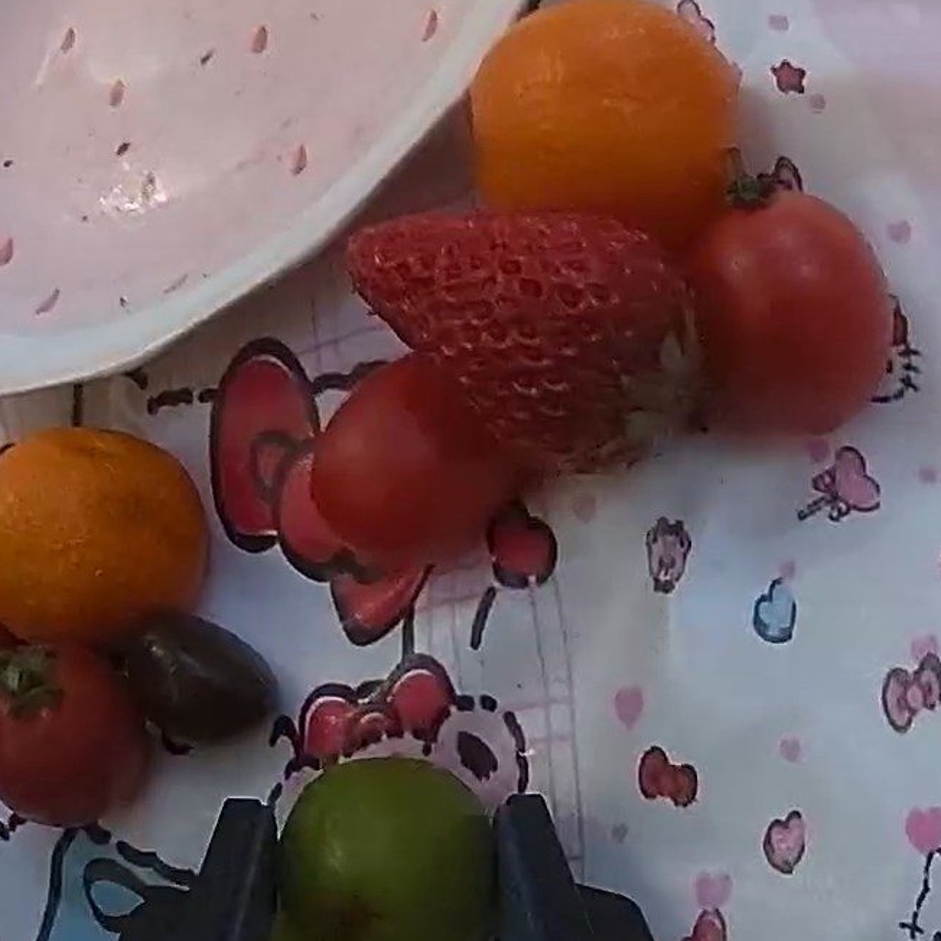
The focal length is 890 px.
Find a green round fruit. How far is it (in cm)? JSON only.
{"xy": [386, 869], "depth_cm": 11.0}
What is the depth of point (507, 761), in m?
0.13
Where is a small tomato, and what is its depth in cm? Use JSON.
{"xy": [54, 732], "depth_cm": 13.2}
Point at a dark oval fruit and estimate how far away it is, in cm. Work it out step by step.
Position in the image: (198, 674)
Edge pixels: (168, 612), (232, 740)
Size in the image = √((232 - 168)² + (740 - 612)²) = 143 px
True size ≈ 2.3 cm
Distance from the camera = focal length × true size / size in the image = 890 × 2.3 / 143 = 14.3 cm
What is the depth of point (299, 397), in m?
0.15
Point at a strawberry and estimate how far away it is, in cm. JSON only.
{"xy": [523, 335], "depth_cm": 9.7}
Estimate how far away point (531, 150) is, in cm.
11.0
